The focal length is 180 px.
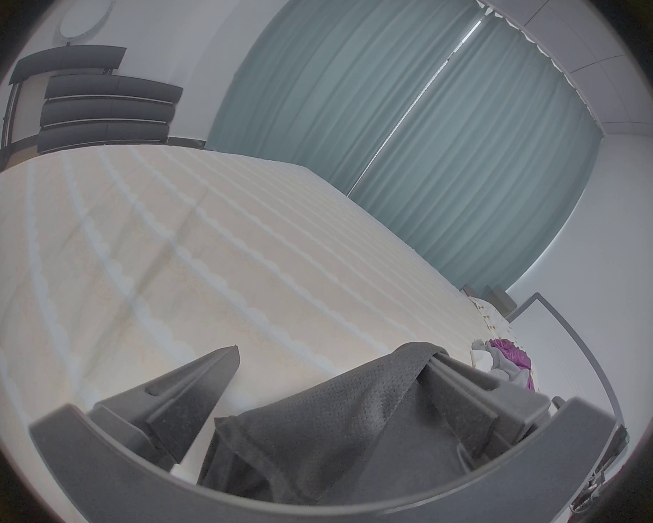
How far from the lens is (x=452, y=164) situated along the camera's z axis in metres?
1.086

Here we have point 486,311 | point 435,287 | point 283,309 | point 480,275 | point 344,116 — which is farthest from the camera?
point 480,275

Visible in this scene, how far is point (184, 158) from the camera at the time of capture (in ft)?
1.082

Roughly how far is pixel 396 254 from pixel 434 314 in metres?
0.306

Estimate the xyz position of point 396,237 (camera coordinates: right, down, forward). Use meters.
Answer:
(0.417, -0.142, 1.052)

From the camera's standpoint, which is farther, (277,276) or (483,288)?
(483,288)

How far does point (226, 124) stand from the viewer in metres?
1.405

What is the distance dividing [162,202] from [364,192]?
1354mm

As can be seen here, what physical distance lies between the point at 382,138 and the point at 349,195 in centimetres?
50.7

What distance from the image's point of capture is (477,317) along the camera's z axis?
0.838 m

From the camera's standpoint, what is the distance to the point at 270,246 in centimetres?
28.0

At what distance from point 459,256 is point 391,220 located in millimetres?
652

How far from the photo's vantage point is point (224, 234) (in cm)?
23.6

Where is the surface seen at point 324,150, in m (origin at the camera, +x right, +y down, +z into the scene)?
(-0.016, -0.874, 1.313)

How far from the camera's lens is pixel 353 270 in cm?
38.4

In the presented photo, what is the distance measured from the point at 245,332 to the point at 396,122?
1.540 m

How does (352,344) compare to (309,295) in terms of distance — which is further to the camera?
(309,295)

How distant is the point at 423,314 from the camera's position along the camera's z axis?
0.429m

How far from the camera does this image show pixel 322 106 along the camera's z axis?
1171 millimetres

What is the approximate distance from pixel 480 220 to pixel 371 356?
61.09 inches

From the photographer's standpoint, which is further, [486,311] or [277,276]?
[486,311]

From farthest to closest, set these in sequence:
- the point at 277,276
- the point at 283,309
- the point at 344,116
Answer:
the point at 344,116, the point at 277,276, the point at 283,309

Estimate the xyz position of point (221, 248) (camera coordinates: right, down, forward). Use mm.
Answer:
(-135, -17, 215)
